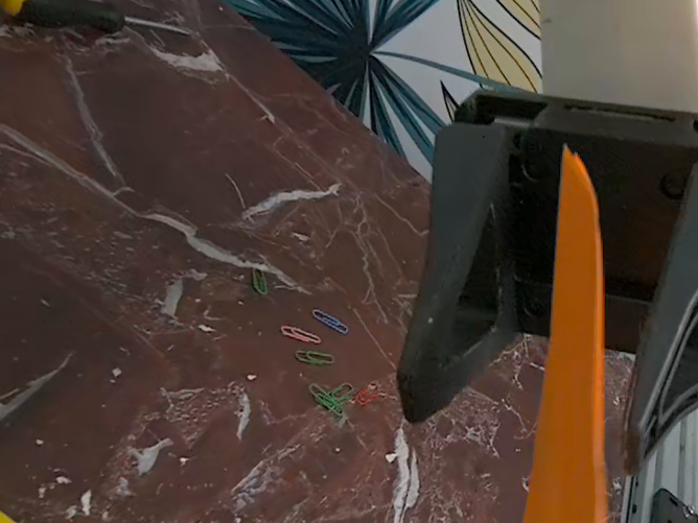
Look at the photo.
How far does the camera sit from the spot at pixel 510,25?
Options: 727 mm | 465 mm
727 mm
Tell me if the spot at pixel 484,235 is nearer to the camera than 260 mm.
Options: Yes | No
Yes
depth of the spot at pixel 283,281
Options: 559 mm | 263 mm
559 mm
